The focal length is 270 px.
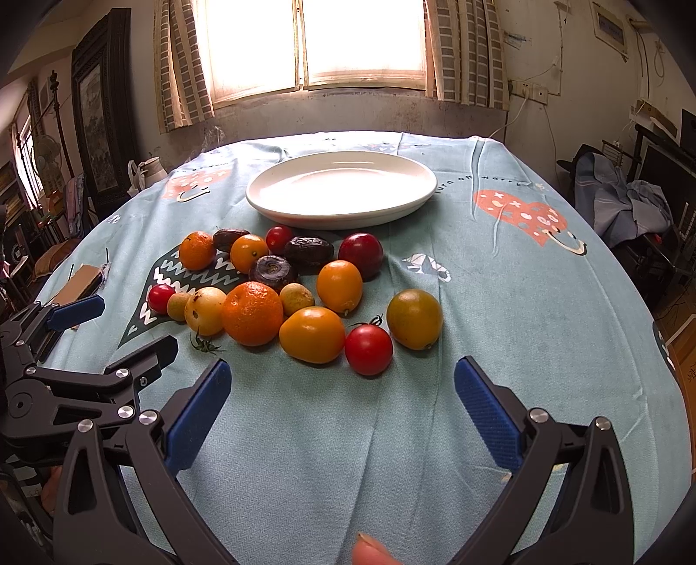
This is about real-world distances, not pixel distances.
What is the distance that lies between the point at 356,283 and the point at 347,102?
1.12m

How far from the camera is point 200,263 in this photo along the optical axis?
25.2 centimetres

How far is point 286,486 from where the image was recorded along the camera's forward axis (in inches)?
4.28

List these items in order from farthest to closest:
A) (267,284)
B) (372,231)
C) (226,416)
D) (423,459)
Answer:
(372,231), (267,284), (226,416), (423,459)

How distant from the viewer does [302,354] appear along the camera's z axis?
16.0cm

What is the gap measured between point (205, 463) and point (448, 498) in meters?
0.14

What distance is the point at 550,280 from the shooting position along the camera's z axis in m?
0.20

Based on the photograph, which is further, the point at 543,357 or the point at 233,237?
the point at 233,237

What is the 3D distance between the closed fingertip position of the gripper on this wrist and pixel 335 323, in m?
0.04

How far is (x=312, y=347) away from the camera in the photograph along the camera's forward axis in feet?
0.52

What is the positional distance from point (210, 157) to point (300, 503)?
0.79 metres

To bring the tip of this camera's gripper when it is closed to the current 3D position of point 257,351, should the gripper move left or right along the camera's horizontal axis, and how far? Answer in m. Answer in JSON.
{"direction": "left", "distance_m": 0.064}

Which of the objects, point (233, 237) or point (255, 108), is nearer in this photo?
point (233, 237)

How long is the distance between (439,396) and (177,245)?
33.7cm

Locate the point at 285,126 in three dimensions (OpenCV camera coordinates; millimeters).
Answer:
(-280, -743, 1080)

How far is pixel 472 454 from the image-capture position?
4.42 inches

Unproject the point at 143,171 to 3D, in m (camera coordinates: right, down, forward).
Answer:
(-0.870, -0.488, 0.834)

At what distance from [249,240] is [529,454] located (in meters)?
0.25

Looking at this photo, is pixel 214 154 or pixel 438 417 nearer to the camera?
pixel 438 417

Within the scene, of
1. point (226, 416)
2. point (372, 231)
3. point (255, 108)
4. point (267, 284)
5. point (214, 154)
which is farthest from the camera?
point (255, 108)

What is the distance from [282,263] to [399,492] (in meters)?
0.19

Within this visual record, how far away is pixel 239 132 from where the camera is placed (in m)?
1.11

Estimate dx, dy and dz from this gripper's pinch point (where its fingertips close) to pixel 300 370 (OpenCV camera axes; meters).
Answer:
(-0.030, 0.020, 0.037)

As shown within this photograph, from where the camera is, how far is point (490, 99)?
720 mm

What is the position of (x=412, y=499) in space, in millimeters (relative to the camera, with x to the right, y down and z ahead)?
(34, 109, 99)

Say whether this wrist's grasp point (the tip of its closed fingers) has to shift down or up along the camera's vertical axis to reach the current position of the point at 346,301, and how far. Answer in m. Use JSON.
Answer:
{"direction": "up", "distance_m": 0.024}

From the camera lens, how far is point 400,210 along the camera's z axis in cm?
25.9
